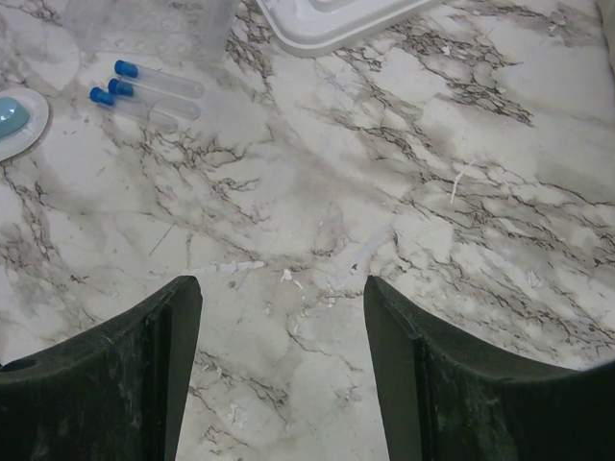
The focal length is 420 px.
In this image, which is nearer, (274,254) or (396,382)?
(396,382)

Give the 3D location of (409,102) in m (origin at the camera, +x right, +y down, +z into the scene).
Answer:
(0.079, -0.099, 0.325)

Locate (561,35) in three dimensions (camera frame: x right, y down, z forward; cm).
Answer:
(20.2, -15.6, 33.5)

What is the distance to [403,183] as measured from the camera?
0.992 ft

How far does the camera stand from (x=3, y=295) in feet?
0.979

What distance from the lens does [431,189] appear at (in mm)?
299

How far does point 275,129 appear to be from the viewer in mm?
327

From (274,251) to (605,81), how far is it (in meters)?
0.280

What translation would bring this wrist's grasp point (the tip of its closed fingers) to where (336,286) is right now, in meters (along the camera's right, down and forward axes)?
(0.029, 0.018, 0.132)

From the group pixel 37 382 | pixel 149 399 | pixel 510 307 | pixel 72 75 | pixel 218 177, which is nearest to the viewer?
pixel 37 382

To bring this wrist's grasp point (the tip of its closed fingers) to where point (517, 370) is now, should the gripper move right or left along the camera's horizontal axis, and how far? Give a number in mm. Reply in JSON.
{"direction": "right", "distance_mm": 43}

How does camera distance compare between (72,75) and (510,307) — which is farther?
(72,75)

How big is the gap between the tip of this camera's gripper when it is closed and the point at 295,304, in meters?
0.133

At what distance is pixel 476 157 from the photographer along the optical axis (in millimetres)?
304

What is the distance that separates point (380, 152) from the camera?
1.025 ft

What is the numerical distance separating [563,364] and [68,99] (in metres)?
0.424

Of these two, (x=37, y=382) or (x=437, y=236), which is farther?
(x=437, y=236)

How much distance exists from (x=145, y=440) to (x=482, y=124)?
0.998ft

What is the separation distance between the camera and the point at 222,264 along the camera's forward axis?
0.292 metres

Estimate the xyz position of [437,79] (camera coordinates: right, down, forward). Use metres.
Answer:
(0.102, -0.119, 0.330)

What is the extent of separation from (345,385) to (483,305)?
102mm

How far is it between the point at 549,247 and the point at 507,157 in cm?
7.0

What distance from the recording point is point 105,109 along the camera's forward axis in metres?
0.348

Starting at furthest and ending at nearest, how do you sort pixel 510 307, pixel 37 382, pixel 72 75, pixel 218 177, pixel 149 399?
pixel 72 75
pixel 218 177
pixel 510 307
pixel 149 399
pixel 37 382

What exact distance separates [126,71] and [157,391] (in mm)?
326

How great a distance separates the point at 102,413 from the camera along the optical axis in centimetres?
7.4

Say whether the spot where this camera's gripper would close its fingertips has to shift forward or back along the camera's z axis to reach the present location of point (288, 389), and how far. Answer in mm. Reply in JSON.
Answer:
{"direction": "forward", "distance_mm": 112}
